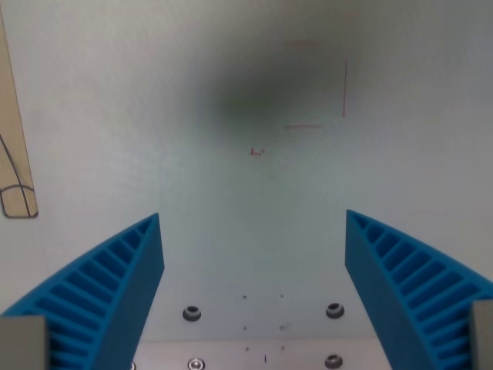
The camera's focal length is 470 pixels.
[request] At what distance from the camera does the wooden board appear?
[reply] 41.0 cm
